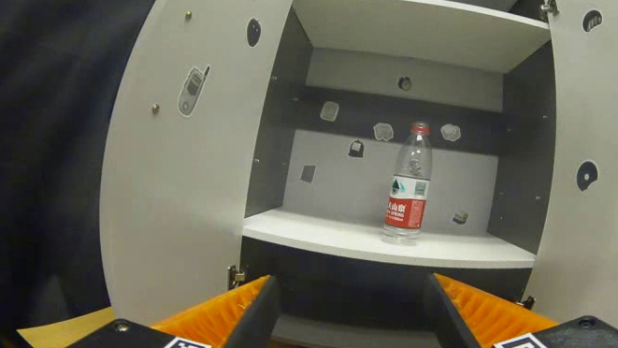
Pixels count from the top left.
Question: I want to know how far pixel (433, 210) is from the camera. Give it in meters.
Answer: Approx. 0.647 meters.

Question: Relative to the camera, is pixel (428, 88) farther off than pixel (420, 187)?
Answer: Yes.

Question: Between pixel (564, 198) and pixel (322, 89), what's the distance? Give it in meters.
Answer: Approx. 0.569 meters.

